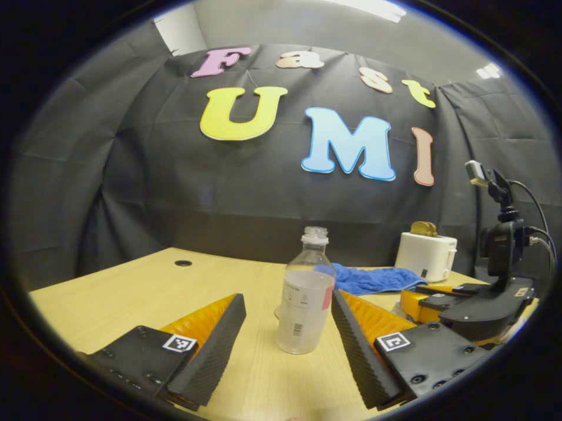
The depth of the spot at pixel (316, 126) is 0.653 m.
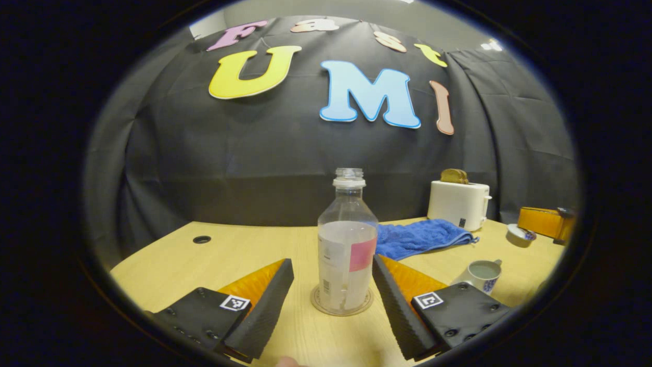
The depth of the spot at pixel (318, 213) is 0.536 m.
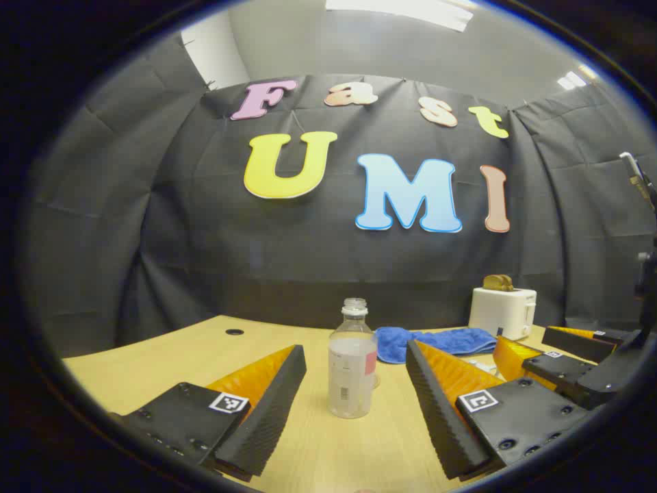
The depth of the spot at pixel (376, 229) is 0.713 m.
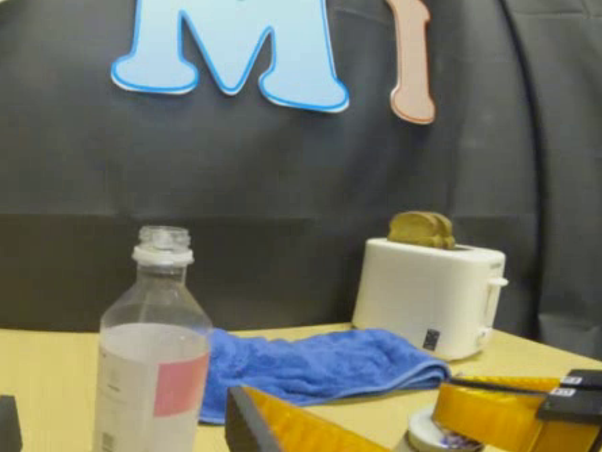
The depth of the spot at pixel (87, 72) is 0.492 m.
